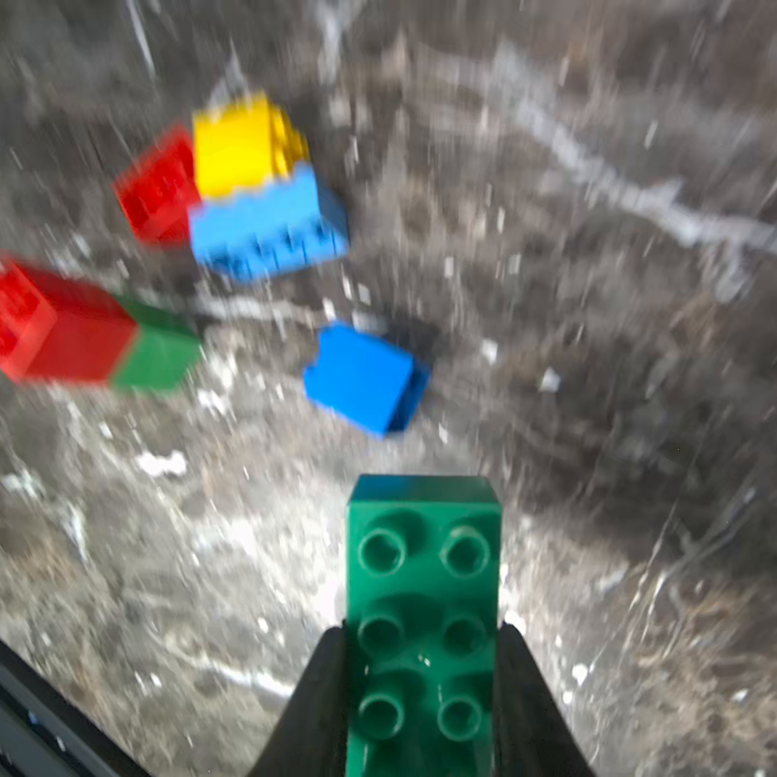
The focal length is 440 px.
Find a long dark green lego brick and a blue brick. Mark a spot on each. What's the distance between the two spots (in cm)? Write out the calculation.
Long dark green lego brick: at (421, 524), depth ~ 8.7 cm
Blue brick: at (274, 230), depth ~ 18.6 cm
Difference across the image ~ 10.9 cm
Depth difference = 18.6 - 8.7 = 9.9 cm
Total distance = sqrt(difference across the image**2 + depth difference**2) = sqrt(10.9**2 + 9.9**2) = 14.7 cm
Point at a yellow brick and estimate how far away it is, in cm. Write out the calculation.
Pixel: (248, 144)
Opposite edges: (195, 159), (296, 130)
Size in pixels = sqrt((296 - 195)**2 + (159 - 130)**2) = 105 px
Physical size ~ 4.8 cm
Distance = focal length * physical size / size in pixels = 440 * 4.8 / 105 = 20.1 cm
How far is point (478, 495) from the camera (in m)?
0.092
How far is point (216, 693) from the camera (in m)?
0.219
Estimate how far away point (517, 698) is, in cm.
7.2
